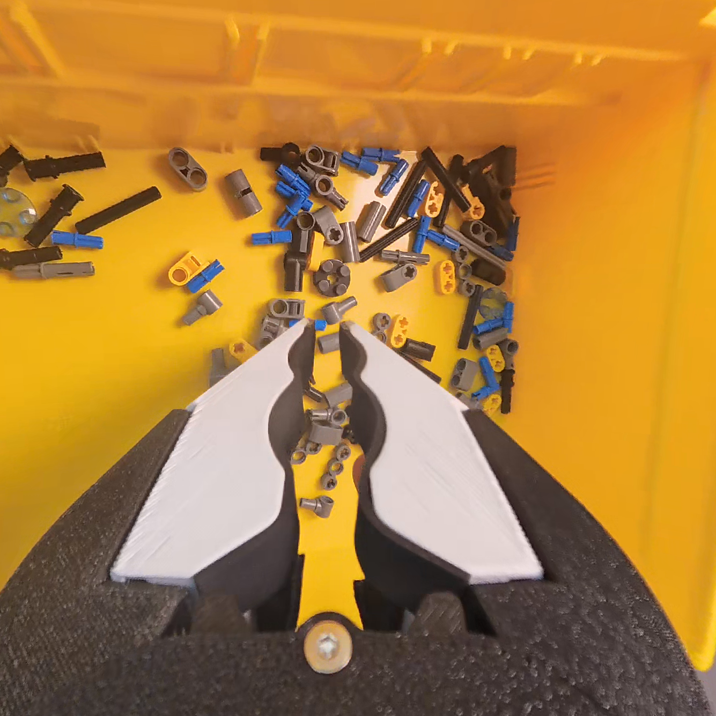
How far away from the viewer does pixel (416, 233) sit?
19.3cm
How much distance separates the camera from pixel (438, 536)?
6.9cm
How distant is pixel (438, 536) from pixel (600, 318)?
14.6cm
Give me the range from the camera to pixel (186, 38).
9.6cm
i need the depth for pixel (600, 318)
18.0cm
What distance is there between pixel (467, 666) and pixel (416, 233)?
16.9cm
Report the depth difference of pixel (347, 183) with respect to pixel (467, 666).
13.1cm
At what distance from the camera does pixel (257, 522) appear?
6.9cm
